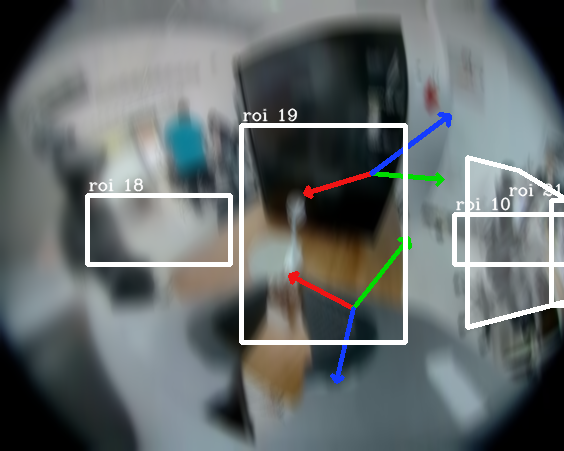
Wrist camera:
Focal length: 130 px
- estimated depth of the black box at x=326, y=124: 8.5in
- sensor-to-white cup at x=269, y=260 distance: 10.2in
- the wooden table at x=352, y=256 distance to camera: 12.4in
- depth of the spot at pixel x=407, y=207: 18.1in
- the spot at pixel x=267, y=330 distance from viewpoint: 8.3in
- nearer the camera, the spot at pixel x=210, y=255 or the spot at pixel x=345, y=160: The spot at pixel x=345, y=160
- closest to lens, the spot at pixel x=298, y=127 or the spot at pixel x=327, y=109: The spot at pixel x=327, y=109
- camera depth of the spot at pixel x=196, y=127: 56.0in
